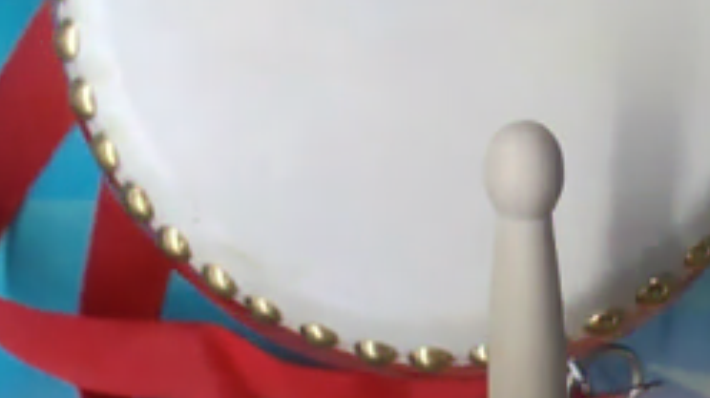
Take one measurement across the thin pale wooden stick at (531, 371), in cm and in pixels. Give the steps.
True span ~ 1.0 cm
Edges: (487, 372), (564, 371)
Apparent span = sqrt((564 - 487)**2 + (372 - 371)**2) = 77 px
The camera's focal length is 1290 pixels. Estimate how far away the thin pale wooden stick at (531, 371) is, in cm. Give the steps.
Distance from the camera = focal length * true span / apparent span = 1290 * 1.0 / 77 = 16.8 cm
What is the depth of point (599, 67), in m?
0.278
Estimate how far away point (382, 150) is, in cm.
27.6
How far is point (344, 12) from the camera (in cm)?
27.4
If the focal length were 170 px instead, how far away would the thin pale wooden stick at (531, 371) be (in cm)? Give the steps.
Distance from the camera = focal length * true span / apparent span = 170 * 1.0 / 77 = 2.2 cm
